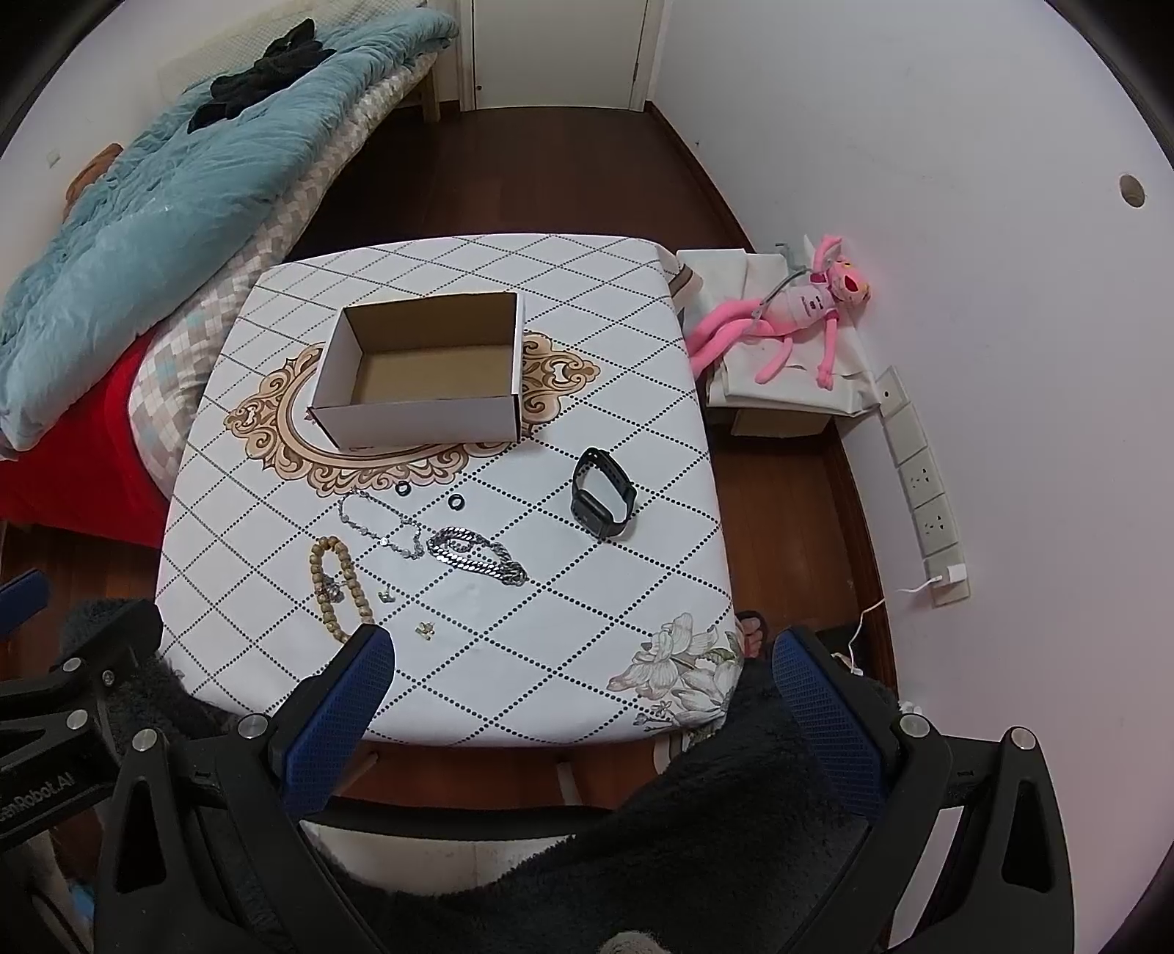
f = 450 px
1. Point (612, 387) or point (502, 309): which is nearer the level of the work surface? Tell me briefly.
The one that's lower is point (612, 387).
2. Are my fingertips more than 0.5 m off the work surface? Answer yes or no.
No.
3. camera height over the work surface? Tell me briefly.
The camera is 0.350 m above the work surface.
